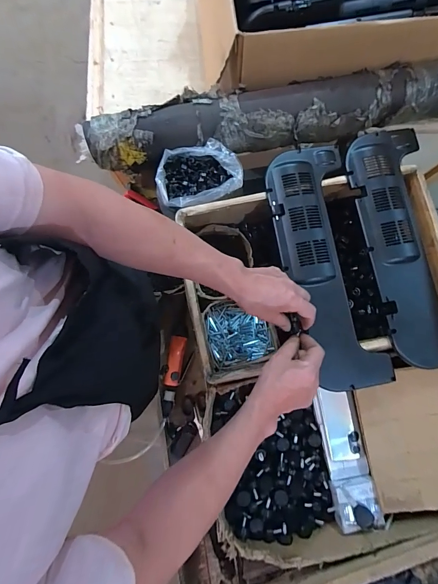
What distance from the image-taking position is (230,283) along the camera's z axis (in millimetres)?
510

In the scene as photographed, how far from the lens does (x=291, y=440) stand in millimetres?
730

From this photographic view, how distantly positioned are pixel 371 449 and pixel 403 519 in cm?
13.7

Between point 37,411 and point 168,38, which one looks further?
point 168,38

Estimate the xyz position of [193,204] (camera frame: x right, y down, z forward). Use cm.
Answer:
(-5.1, -18.1, 66.4)

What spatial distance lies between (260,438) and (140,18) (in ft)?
3.707

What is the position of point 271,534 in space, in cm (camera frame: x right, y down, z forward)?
(10.5, 46.8, 68.4)

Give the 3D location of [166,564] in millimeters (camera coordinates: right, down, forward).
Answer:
(-58, 305, 404)

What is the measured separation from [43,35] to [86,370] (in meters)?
2.134

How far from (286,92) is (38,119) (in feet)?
4.697

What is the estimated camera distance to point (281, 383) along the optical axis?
519 millimetres

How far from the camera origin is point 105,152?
2.267ft

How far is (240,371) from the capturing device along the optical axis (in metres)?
0.630

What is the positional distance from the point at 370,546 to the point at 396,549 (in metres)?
0.044

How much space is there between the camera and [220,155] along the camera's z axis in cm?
67.3

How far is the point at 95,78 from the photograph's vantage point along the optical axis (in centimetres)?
89.1

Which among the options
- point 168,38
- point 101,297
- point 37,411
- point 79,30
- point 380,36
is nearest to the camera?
point 37,411

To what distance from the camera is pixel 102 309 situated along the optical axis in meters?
0.433

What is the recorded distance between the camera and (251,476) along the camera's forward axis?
2.318 ft

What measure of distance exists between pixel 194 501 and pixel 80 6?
230.4cm

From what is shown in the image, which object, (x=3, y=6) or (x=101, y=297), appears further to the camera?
(x=3, y=6)

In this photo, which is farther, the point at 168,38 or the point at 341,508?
the point at 168,38

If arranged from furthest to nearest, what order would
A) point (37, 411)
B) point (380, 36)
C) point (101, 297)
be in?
point (380, 36)
point (101, 297)
point (37, 411)
